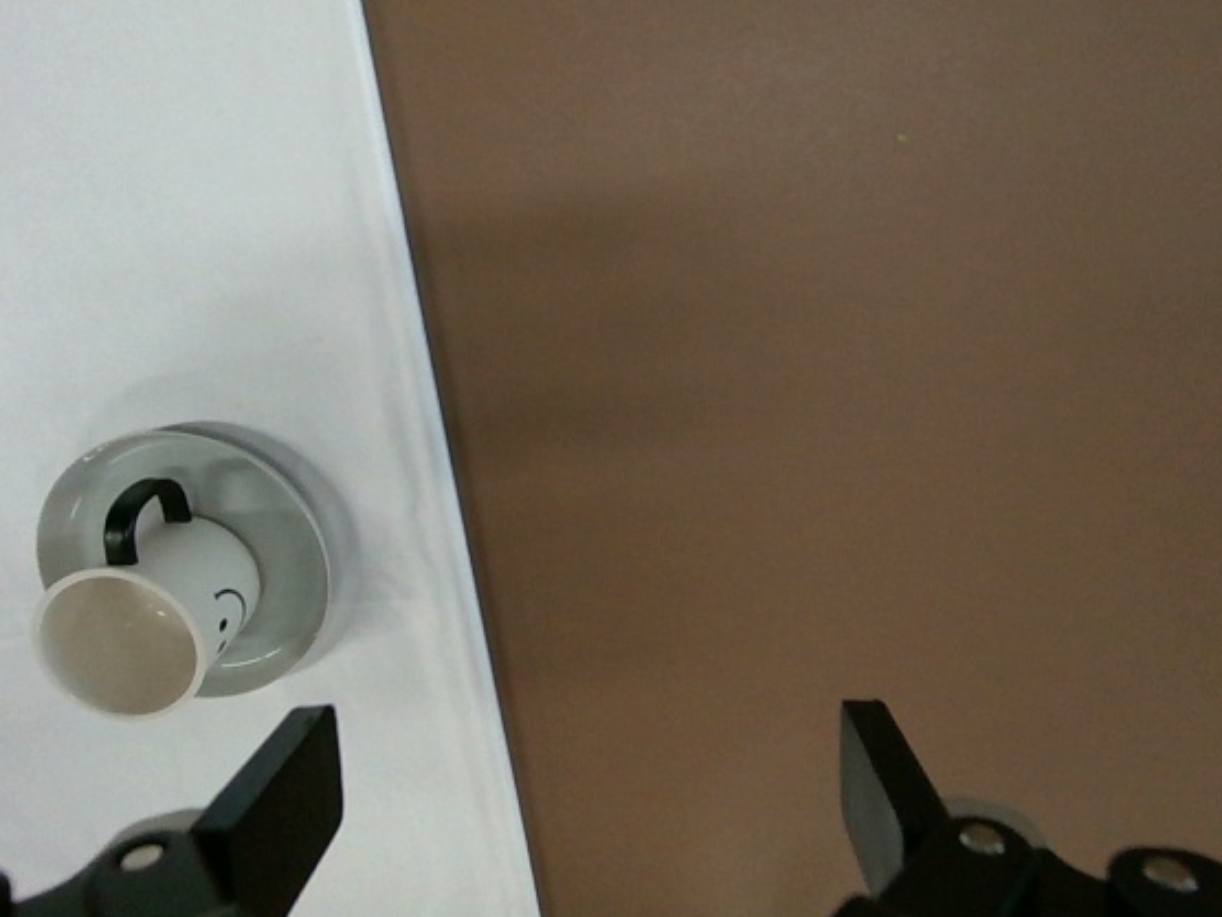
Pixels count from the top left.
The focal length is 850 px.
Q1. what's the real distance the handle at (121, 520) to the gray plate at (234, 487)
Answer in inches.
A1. 2.9 inches

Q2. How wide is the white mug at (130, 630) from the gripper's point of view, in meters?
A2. 0.081 meters

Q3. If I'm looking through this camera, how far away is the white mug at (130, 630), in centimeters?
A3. 47.4 centimeters

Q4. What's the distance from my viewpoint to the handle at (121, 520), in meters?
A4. 0.467 meters

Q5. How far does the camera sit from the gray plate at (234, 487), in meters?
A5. 0.534 meters

